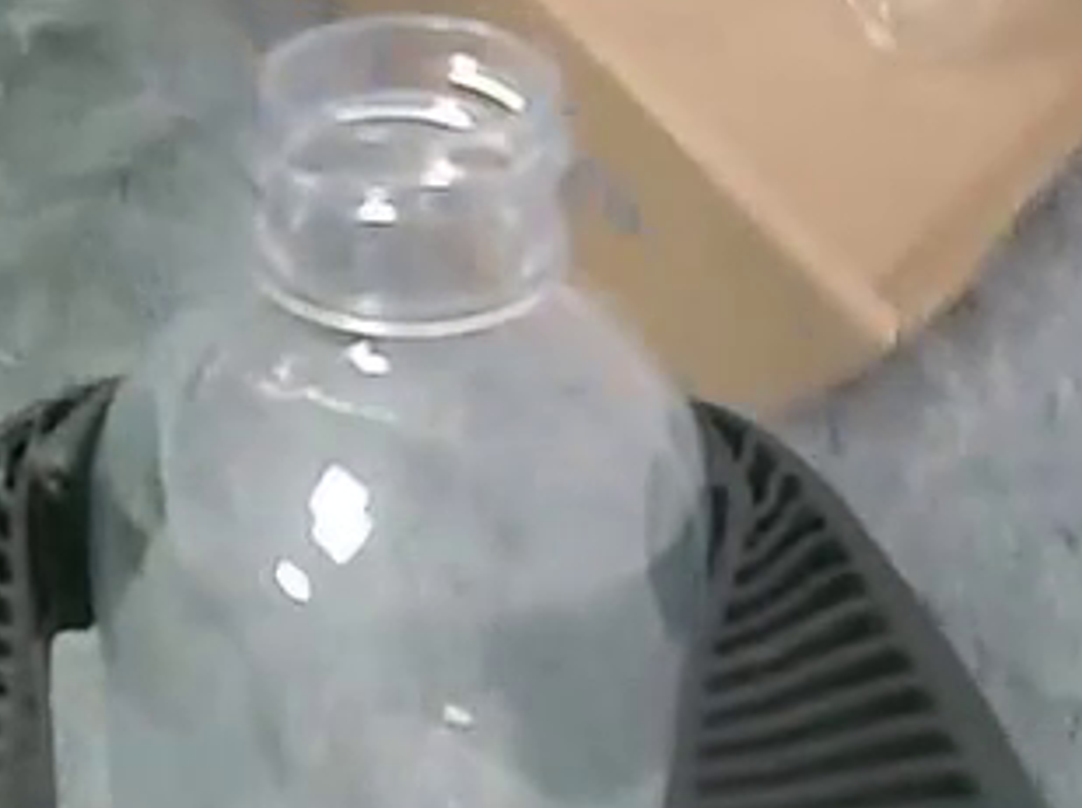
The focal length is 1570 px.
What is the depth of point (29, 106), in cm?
27.0
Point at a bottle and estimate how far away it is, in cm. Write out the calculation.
Position in the image: (400, 529)
Opposite edges: (96, 517), (702, 517)
Span in pixels = 702 - 96 = 606 px
Actual span: about 4.5 cm
Distance from the camera = focal length * actual span / span in pixels = 1570 * 4.5 / 606 = 11.7 cm
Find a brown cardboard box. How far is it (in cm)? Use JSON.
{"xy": [866, 162], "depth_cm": 29.7}
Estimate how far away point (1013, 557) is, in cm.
27.3
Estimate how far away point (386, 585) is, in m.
0.111
